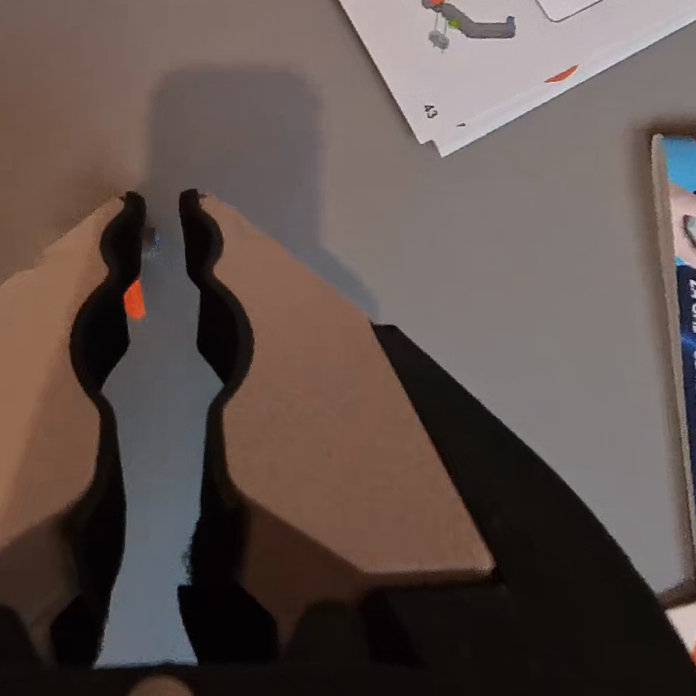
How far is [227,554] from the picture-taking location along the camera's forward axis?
0.08m

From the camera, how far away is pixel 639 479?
0.691 ft

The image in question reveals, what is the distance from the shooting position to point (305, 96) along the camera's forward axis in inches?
7.41

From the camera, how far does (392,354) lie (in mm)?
96

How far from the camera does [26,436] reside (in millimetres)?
73

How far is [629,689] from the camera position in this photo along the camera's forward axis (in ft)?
0.22

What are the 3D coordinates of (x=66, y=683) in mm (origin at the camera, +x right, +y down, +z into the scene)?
(-23, 26, 52)

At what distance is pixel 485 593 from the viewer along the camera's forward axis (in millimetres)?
72

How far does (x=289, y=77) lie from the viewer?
0.19 m

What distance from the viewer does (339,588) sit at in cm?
7.0
